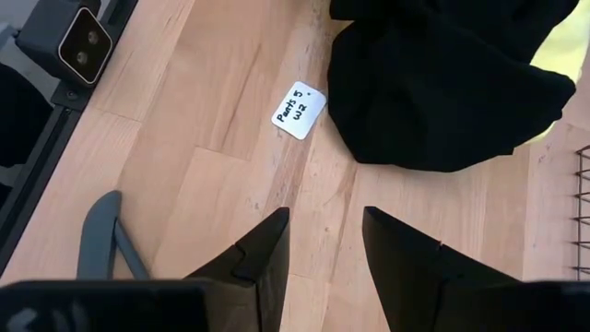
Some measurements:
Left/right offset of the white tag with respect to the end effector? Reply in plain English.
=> Roughly 0.8 cm to the left.
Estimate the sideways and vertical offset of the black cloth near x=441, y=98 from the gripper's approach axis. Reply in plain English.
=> The sideways and vertical offset from the gripper's axis to the black cloth near x=441, y=98 is 9.7 cm to the right and 2.6 cm up.
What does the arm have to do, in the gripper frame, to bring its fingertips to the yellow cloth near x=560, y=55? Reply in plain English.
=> It's 22.8 cm to the right, 5.6 cm up and 19.1 cm forward in the gripper's frame.
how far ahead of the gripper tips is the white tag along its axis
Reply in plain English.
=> The white tag: 17.9 cm.
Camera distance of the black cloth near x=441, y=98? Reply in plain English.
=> Somewhere near 22.2 cm.
